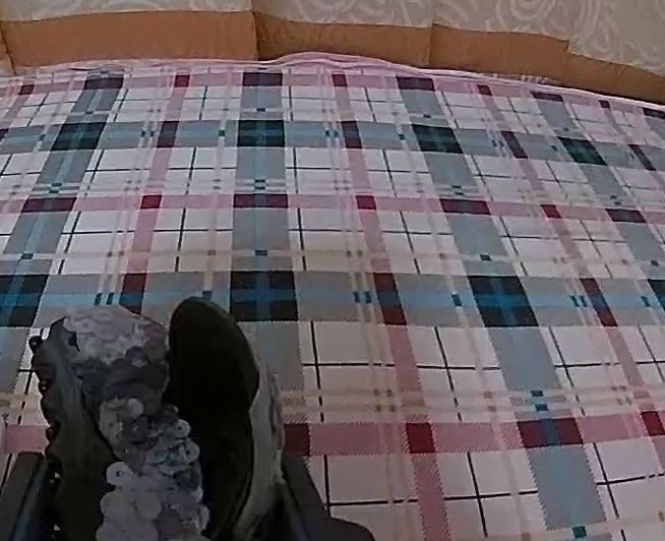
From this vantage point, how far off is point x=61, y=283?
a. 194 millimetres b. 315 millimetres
a
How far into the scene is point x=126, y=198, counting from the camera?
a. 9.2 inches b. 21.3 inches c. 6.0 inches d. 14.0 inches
a
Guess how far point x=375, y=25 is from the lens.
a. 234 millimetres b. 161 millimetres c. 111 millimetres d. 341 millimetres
d
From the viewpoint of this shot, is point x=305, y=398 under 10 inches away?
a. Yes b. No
a
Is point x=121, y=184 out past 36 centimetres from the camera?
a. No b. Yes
a
